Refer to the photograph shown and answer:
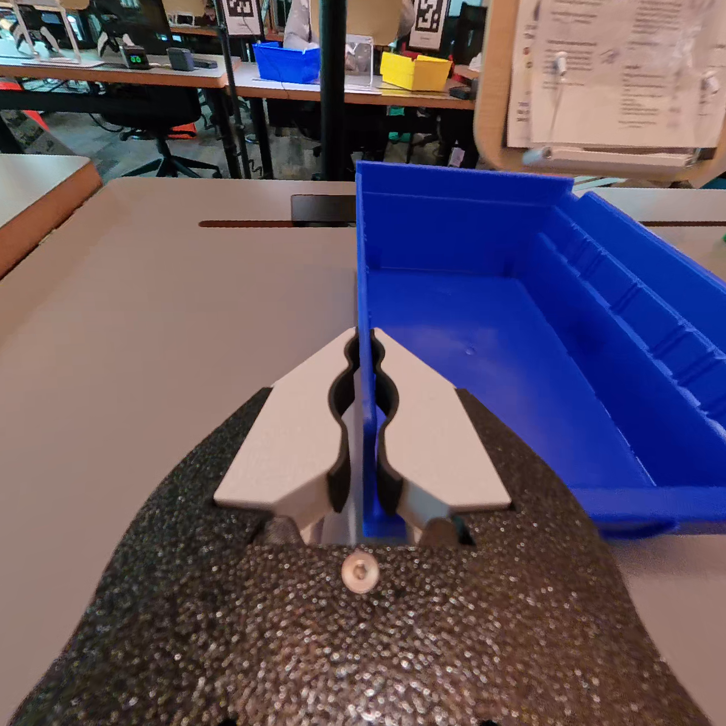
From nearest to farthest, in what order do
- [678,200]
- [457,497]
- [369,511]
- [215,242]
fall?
[457,497] → [369,511] → [215,242] → [678,200]

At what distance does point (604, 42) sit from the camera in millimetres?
324

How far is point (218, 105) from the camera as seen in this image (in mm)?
1473

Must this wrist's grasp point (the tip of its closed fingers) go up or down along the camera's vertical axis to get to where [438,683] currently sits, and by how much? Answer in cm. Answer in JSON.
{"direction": "down", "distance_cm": 5.6}

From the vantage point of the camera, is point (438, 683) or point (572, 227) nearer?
point (438, 683)

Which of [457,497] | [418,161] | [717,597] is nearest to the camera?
[457,497]

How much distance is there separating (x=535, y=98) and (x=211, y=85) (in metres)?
1.40

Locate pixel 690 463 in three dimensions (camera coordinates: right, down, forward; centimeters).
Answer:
(19.1, 5.9, 17.8)

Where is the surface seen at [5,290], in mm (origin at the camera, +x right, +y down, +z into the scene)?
(-329, -67, 280)

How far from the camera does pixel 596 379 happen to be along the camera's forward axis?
0.795 ft

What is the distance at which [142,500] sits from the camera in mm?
172

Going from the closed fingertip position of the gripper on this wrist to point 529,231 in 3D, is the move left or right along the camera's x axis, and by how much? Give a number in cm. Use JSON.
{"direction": "right", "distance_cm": 17.5}

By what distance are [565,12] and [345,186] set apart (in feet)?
1.05

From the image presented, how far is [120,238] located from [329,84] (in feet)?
1.71

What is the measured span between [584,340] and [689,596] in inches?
6.78

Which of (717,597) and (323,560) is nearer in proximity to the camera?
(323,560)

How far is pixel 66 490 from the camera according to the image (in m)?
0.17

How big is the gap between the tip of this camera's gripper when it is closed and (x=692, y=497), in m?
0.16

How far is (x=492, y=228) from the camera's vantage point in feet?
1.05

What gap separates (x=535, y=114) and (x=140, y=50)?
1.58 meters

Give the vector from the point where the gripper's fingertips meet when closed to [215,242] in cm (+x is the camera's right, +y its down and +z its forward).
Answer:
(-17.7, -13.0, 21.4)

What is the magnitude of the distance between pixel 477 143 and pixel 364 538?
41.0cm

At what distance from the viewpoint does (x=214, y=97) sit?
1461 mm

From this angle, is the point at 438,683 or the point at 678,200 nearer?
the point at 438,683

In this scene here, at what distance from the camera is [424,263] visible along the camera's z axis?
0.34 m

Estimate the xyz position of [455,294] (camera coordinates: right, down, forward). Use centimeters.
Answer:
(9.7, -7.2, 32.0)

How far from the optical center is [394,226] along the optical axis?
315 millimetres
